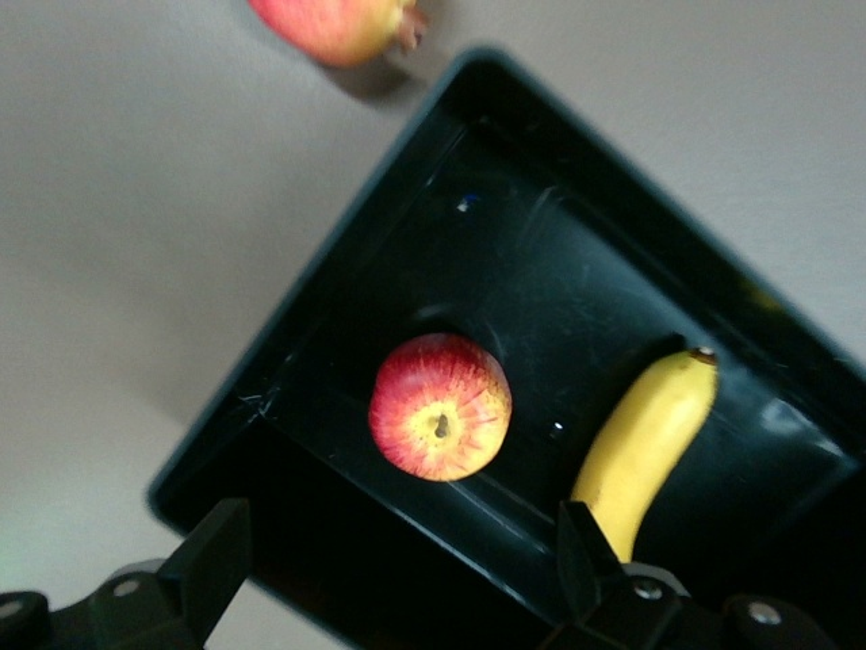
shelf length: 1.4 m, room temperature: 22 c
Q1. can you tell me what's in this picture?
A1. a black gripper is over a dark tray holding a red and yellow apple and a banana, with another reddish fruit on the pale surface outside it.

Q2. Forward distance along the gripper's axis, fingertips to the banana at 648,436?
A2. 11.0 cm

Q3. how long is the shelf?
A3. the shelf is 1.4 m long.

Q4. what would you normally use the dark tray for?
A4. holding or carrying things

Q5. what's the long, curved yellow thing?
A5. it's a banana.

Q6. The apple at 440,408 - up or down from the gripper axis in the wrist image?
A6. up

